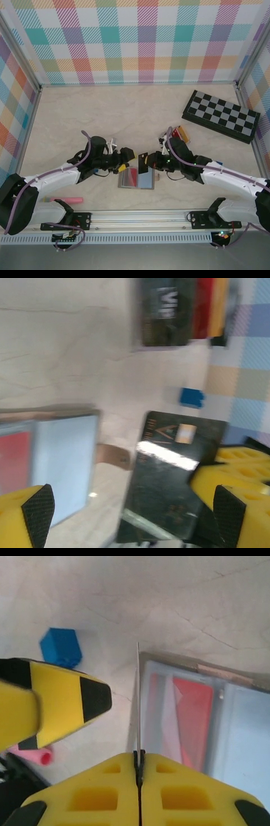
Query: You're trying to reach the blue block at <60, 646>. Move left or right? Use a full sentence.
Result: Compared with the jaws, the blue block at <60, 646> is off to the left.
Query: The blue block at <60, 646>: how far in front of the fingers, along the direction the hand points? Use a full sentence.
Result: The blue block at <60, 646> lies ahead of the gripper tips, along the gripper axis, by 21.8 cm.
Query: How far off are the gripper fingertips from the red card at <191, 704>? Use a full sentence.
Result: Distance from the claw tips to the red card at <191, 704> is estimated at 12.0 cm.
